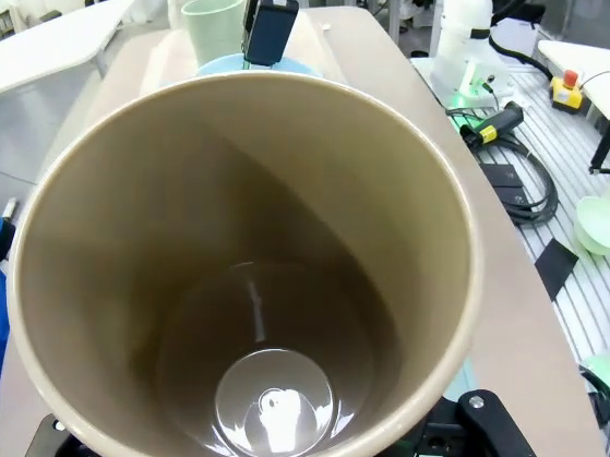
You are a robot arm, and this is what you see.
If you measured straight from point (x=14, y=120) to point (x=170, y=43) with a ruler, what would you get, in centimeters? Number only.
251.4

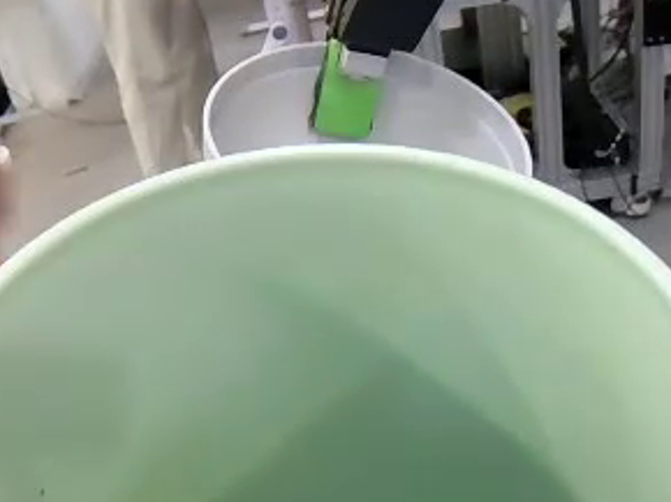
If you measured straight from point (x=605, y=77) to point (x=31, y=135) with a ruler, what would you get, in centimeters? Number only.
224.8

